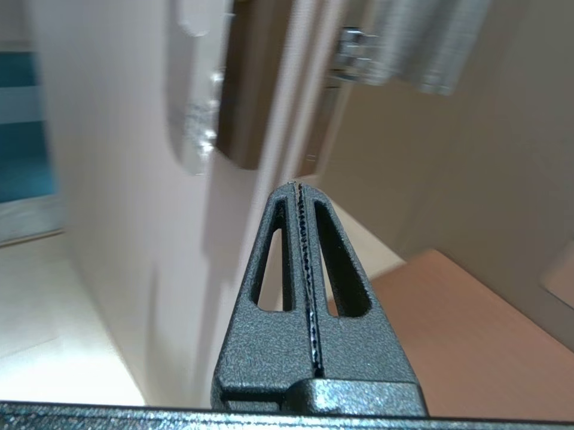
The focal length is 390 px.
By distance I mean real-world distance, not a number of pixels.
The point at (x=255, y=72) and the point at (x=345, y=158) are 0.774 m apart.
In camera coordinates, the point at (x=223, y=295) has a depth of 0.482 m.
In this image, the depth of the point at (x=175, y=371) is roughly 0.709 m.
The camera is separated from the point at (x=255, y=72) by 0.304 m.
